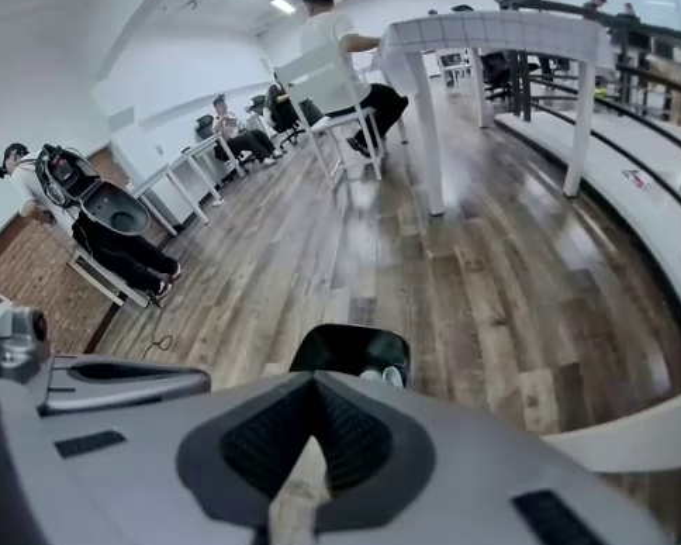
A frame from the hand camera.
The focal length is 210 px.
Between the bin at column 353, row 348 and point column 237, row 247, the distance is 121.4 cm.
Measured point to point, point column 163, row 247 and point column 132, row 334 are 142.2 cm apart.
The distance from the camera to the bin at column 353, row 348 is 49.1 cm.
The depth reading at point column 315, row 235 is 113.1 cm.
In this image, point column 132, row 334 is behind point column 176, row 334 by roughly 16.3 cm.
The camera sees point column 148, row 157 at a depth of 169.7 cm.
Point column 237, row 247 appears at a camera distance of 137.3 cm.
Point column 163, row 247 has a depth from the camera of 212.6 cm.
